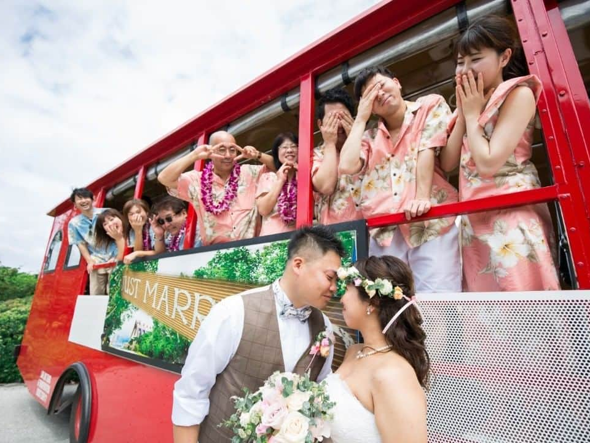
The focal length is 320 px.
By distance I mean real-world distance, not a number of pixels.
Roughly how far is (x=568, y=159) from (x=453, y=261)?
56cm

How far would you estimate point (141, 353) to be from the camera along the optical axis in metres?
2.32

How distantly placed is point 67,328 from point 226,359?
3402mm

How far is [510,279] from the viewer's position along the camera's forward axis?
1202 millimetres

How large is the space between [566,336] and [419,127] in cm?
105

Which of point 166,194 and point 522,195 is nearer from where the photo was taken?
point 522,195

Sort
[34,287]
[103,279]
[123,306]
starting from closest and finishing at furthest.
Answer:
1. [123,306]
2. [103,279]
3. [34,287]

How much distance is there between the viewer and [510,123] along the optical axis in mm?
1246

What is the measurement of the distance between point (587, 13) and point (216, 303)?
2180 millimetres

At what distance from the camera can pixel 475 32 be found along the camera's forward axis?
4.49ft

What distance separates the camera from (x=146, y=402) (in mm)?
2186

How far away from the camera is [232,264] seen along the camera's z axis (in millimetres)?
1898

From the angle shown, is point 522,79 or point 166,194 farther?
point 166,194

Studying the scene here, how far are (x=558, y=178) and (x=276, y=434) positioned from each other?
1.30 meters

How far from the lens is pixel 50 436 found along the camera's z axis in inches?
164

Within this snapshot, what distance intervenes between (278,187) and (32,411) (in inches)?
249

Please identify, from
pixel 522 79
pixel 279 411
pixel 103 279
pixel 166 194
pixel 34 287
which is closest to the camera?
pixel 279 411

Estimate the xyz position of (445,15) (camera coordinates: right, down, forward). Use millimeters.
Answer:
(734, -1006, 1590)

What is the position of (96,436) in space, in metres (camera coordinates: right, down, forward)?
(-1.72, 1.85, 2.73)

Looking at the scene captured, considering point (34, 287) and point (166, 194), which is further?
point (34, 287)

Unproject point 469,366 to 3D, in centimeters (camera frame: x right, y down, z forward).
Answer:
(60, 50, 113)

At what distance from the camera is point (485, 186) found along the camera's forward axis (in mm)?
1348

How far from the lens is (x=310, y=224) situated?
1759 mm
